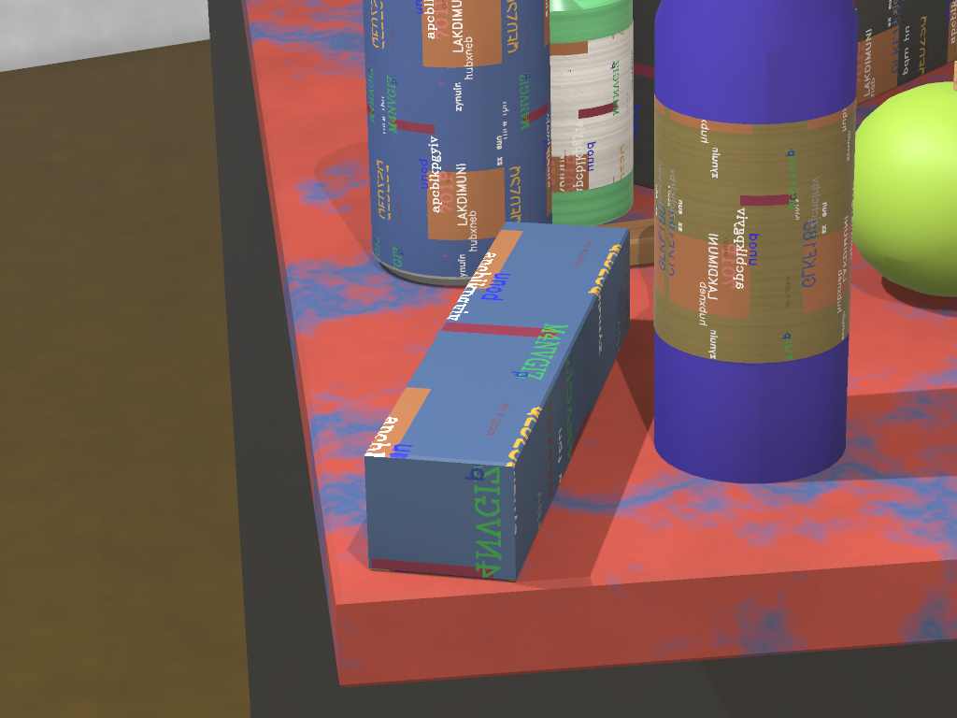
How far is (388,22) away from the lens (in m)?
1.007

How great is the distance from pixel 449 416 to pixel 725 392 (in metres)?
0.088

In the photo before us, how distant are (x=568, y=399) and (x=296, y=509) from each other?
1336mm

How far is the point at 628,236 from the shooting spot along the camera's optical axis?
38.69 inches

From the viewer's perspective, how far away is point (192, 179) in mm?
3972

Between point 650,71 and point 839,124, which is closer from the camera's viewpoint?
point 839,124

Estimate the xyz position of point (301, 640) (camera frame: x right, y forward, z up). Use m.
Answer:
(-0.138, 2.257, -0.219)

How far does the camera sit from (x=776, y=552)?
33.14 inches

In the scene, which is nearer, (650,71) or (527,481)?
(527,481)

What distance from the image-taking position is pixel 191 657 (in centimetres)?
273.0

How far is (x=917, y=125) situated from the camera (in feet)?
3.238

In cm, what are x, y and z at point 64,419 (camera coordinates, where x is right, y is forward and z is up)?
(-46.2, 324.3, -6.7)

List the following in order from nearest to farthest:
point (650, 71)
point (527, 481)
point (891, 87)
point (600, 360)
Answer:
point (527, 481), point (600, 360), point (650, 71), point (891, 87)

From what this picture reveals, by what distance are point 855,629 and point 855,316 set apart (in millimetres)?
187

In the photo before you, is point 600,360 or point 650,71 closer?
point 600,360

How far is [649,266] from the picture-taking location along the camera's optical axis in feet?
3.454

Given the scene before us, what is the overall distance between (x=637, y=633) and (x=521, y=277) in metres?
0.154

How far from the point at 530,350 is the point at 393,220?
0.162m

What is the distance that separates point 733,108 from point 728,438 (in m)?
0.105

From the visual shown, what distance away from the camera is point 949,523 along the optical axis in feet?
2.810

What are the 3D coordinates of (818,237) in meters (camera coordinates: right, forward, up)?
(0.100, 0.858, 0.036)

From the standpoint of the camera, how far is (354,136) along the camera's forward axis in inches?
47.06

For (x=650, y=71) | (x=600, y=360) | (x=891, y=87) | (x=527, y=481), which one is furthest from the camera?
(x=891, y=87)
